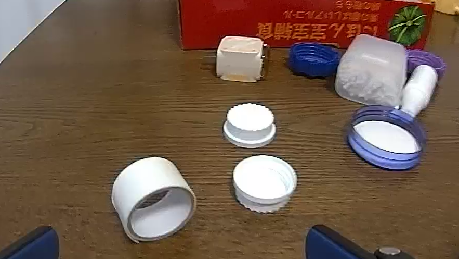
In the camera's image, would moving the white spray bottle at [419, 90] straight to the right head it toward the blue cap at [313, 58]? no
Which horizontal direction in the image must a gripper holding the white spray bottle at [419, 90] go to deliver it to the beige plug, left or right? left
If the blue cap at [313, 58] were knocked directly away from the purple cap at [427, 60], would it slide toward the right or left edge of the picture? left
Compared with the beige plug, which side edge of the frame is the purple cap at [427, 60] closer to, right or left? right
